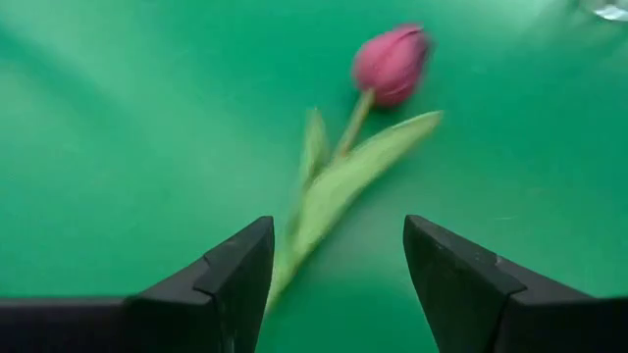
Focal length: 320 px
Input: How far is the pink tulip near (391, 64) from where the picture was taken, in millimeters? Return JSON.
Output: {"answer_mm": 166}
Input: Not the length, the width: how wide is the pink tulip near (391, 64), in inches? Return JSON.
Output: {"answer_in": 1.6}
